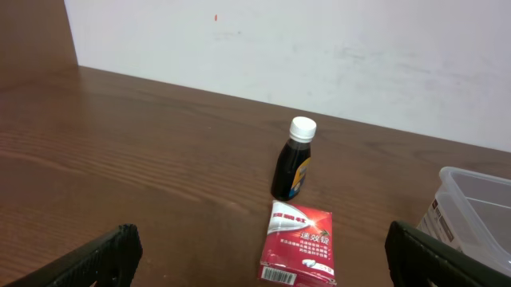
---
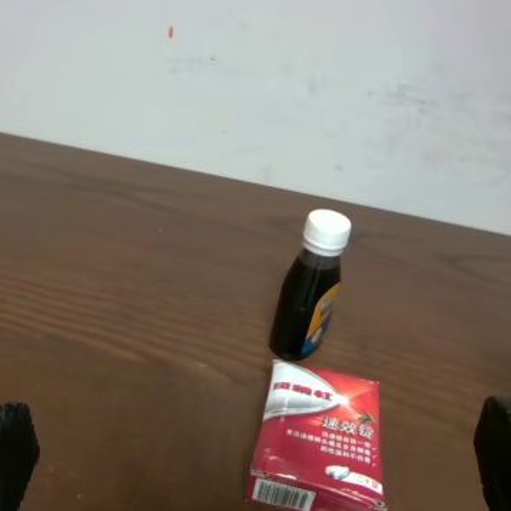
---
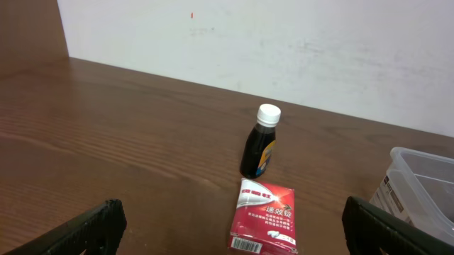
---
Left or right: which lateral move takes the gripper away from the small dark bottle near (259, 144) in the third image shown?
Left

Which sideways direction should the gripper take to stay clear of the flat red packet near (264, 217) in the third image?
Left

